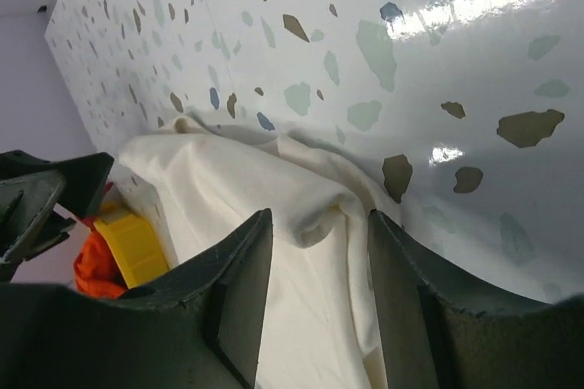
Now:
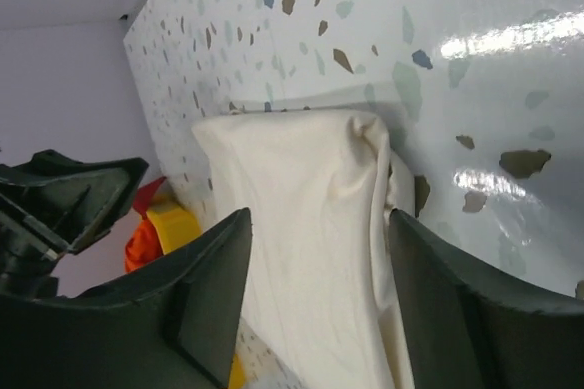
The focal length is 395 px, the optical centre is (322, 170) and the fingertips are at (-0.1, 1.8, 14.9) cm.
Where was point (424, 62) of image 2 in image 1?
[395, 17]
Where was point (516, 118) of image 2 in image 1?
[518, 74]
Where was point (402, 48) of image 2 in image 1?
[367, 3]
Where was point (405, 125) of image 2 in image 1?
[377, 97]
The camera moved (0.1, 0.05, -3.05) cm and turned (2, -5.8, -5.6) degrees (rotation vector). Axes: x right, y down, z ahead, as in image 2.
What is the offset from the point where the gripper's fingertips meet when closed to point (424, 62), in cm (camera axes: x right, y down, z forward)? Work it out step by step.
Same point in image 1: (395, 17)
Lens distortion: small
With the camera's turn undone = (395, 17) rotated by (-2, 5.8, 5.6) degrees = (450, 39)
Parallax in x = 450 - 424 = 26 px
Pixels from centre = 450 - 322 = 128 px
Depth = (focal length * move right - pixels from centre * move ahead) / parallax = (395 * 0.1 - 128 * (-3.05)) / 26 = (39.5 - (-390.4)) / 26 = 429.9 / 26 = 16.5 cm
Right of the camera = (x - centre x) * depth / focal length = (424 - 322) * 16.5 / 395 = 4.3 cm
Down from the camera = (y - centre y) * depth / focal length = (62 - 170) * 16.5 / 395 = -4.5 cm
Offset = (right, down, depth) - fingertips = (4.3, -4.5, 16.5) - (-0.1, 1.8, 14.9) = (4.4, -6.3, 1.6) cm
If I closed now, would that point be between the fingertips? no
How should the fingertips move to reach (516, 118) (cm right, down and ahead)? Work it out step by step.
Same point in image 1: (518, 74)
Lens distortion: small
With the camera's turn undone = (518, 74) rotated by (-2, 5.8, 5.6) degrees = (577, 106)
Parallax in x = 577 - 516 = 61 px
Pixels from centre = 577 - 322 = 255 px
Depth = (focal length * move right - pixels from centre * move ahead) / parallax = (395 * 0.1 - 255 * (-3.05)) / 61 = (39.5 - (-777.75)) / 61 = 817.25 / 61 = 13.4 cm
Right of the camera = (x - centre x) * depth / focal length = (516 - 322) * 13.4 / 395 = 6.6 cm
Down from the camera = (y - centre y) * depth / focal length = (118 - 170) * 13.4 / 395 = -1.8 cm
Offset = (right, down, depth) - fingertips = (6.6, -1.8, 13.4) - (-0.1, 1.8, 14.9) = (6.7, -3.6, -1.5) cm
If I closed now, would that point be between the fingertips? no
